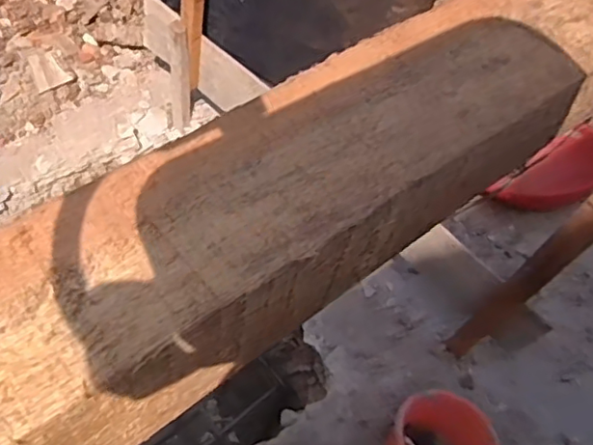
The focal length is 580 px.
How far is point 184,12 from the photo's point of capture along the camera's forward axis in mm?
1547

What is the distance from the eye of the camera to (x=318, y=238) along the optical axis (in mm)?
116

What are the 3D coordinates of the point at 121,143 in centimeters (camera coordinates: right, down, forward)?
(-54.6, -24.7, 176.0)

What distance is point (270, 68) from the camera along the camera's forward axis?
1.546 metres

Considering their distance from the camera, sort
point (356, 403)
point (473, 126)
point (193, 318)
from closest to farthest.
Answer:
point (193, 318) → point (473, 126) → point (356, 403)

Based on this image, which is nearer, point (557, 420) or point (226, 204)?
point (226, 204)

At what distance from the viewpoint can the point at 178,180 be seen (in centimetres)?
12.0

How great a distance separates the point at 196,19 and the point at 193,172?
1551mm

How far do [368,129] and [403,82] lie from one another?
0.061 feet

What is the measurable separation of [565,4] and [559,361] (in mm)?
1549

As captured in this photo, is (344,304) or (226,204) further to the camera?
(344,304)

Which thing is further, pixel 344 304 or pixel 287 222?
pixel 344 304

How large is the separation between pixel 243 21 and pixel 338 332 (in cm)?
83.8

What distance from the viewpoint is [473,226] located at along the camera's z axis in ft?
6.281

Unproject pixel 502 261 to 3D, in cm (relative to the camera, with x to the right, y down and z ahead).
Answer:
(55.8, 11.1, 173.7)

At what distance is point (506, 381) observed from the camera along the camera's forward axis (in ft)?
4.950

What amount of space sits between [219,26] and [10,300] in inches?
62.67

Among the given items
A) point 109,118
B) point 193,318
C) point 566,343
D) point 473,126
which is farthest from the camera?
point 109,118

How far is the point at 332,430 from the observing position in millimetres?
1346

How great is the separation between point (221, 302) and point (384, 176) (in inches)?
1.80

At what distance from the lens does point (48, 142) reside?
1660 millimetres

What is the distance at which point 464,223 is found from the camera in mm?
1880

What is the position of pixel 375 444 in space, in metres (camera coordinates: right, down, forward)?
(0.173, 0.502, 1.340)
